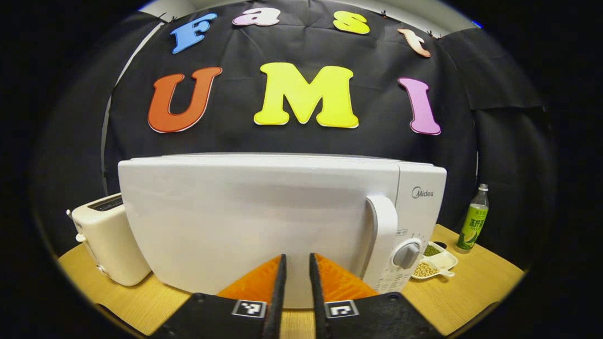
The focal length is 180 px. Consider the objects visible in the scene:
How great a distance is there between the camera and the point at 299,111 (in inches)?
20.88

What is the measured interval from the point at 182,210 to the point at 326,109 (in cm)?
51.8

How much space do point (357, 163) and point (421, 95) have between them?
68.8cm

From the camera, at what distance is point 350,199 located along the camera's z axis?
13.6 centimetres

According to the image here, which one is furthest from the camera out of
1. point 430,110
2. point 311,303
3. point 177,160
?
point 430,110

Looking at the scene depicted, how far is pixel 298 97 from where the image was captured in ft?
1.740

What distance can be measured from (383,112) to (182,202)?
623 millimetres

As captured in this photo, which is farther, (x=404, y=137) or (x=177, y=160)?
(x=404, y=137)

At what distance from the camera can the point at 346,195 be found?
13.6 centimetres

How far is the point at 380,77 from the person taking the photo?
547 mm

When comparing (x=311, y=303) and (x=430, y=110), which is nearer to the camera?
(x=311, y=303)

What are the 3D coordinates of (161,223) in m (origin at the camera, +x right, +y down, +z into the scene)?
(-0.149, 0.061, 0.135)

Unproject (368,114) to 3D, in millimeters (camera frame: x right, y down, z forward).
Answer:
(226, -213, 543)

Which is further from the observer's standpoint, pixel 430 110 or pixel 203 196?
pixel 430 110

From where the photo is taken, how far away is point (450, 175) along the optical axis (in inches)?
21.76

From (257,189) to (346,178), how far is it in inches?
2.75

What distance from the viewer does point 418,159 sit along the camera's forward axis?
546 millimetres

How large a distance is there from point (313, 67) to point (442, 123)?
581mm

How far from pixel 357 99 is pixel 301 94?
19.0 centimetres

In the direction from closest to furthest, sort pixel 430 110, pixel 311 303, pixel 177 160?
pixel 177 160, pixel 311 303, pixel 430 110

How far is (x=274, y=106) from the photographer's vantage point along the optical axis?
0.522 meters

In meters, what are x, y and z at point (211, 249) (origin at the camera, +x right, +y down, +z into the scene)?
(-0.089, 0.087, 0.140)

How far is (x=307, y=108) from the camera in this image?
1.748 feet
